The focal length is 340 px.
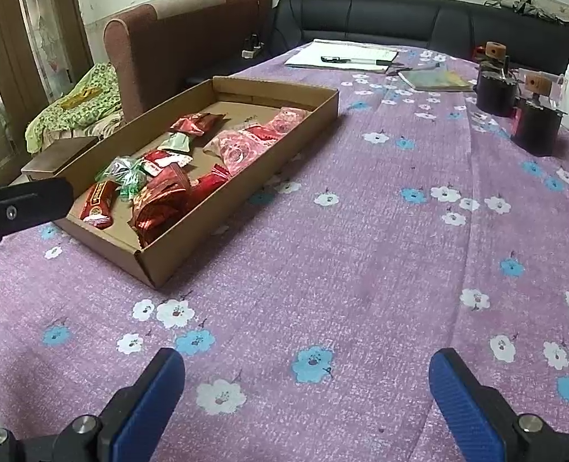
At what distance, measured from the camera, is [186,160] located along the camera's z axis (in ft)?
1.096

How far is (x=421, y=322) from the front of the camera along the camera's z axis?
0.190 metres

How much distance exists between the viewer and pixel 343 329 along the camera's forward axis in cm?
19.3

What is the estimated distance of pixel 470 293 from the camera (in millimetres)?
200

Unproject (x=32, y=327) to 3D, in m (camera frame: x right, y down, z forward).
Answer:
(-0.199, 0.069, 0.207)

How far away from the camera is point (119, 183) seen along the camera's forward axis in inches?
12.80

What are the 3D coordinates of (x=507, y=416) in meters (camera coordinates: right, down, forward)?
(0.056, 0.046, 0.064)

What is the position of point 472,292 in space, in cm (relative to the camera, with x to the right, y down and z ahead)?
(12.4, 3.9, 20.1)

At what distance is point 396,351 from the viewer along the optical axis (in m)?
0.178

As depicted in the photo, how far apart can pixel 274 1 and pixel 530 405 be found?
84.87 inches

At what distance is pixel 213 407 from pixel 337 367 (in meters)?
0.071

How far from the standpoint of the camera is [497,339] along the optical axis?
172mm

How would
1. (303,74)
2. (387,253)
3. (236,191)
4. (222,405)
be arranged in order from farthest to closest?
(303,74) > (236,191) > (387,253) > (222,405)

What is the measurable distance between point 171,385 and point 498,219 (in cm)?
27.1

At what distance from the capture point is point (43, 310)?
0.721ft

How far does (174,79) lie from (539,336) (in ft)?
5.149

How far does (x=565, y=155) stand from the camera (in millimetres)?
312

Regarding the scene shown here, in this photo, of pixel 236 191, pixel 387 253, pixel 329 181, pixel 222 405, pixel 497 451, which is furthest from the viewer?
pixel 329 181

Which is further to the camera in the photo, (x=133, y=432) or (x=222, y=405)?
(x=222, y=405)

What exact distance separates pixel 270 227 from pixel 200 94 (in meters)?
0.300

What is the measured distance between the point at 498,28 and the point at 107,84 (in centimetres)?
247.4

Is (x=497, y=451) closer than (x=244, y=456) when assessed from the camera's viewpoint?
Yes

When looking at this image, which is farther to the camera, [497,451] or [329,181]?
[329,181]
